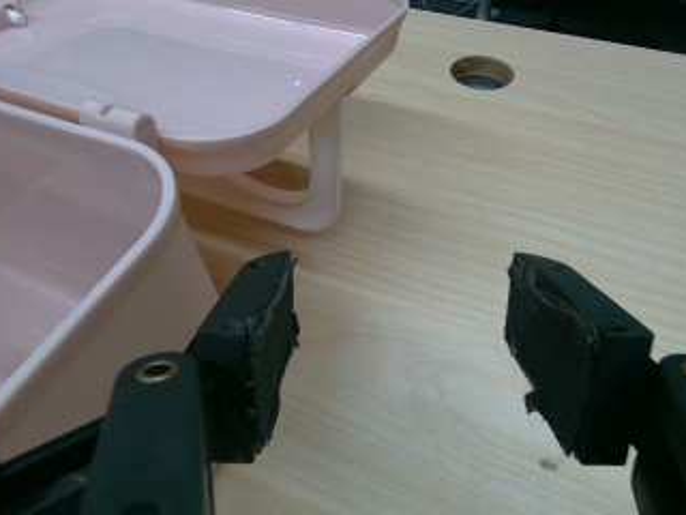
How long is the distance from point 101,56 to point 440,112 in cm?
21.3

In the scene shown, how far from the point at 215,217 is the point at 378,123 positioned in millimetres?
132

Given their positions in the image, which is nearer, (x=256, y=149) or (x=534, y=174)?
(x=256, y=149)

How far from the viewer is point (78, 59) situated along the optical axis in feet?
0.76

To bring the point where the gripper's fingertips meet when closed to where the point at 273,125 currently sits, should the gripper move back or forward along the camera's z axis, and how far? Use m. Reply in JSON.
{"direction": "forward", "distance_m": 0.047}

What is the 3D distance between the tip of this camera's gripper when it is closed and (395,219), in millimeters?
164

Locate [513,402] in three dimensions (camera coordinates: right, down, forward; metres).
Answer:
(0.076, 0.064, 0.204)

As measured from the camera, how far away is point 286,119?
6.44 inches

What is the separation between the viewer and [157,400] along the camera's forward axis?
0.06m

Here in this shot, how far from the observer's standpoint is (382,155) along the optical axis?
30.6 cm

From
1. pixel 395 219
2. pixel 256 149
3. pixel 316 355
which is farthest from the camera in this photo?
pixel 395 219

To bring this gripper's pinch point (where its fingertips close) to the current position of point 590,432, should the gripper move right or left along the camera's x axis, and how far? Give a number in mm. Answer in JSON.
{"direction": "right", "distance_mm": 25}

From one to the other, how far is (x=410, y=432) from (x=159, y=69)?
0.20 m

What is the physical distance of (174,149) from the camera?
0.15m

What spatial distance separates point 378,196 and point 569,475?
17.5 cm

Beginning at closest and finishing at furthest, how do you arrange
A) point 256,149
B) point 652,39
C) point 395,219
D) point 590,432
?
point 590,432
point 256,149
point 395,219
point 652,39

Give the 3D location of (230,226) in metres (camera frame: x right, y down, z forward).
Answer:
(-0.065, -0.018, 0.275)

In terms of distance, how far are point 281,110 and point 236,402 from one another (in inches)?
4.64

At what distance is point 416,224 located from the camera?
269mm

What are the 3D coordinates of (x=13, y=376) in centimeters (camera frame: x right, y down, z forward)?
(-5.9, 2.2, 8.6)

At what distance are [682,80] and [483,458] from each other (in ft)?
1.10

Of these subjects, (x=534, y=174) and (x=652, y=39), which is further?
(x=652, y=39)

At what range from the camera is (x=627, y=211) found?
268mm

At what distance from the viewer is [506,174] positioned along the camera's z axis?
291 millimetres

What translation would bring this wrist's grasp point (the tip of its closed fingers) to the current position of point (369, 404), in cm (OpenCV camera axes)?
(-0.1, 5.9, 9.5)

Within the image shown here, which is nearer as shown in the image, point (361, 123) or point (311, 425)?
point (311, 425)

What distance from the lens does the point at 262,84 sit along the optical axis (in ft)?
0.71
